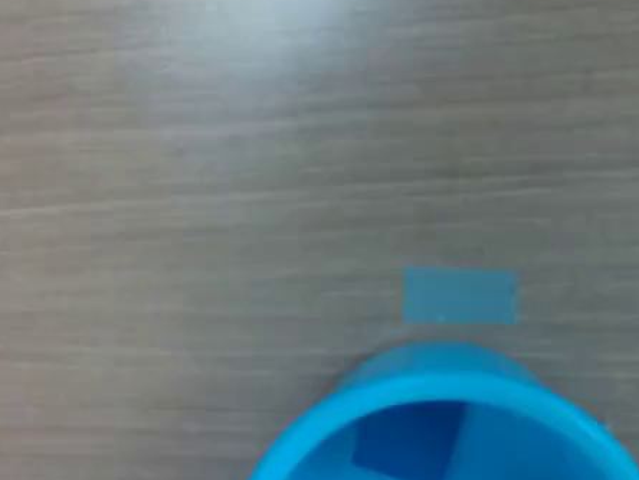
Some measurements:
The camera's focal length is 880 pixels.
Depth of the surface at (442,42) from the viewer? Reply in plain English.
That's 25.4 cm.
Depth of the surface at (112,9) from the viewer? Reply in plain English.
That's 26.4 cm.
Depth of the surface at (461,173) from the viewer? Reply in plain English.
That's 25.6 cm.
Depth of the surface at (513,333) from the viewer? Reply in plain English.
That's 25.9 cm.
Depth of the surface at (514,352) from the viewer? Reply in plain English.
That's 25.9 cm.
Depth of the surface at (574,105) from the viewer? Reply in plain English.
That's 25.1 cm.
How far is the surface at (223,95) from where the picture was taken? Reply in plain English.
Maybe 26.2 cm.
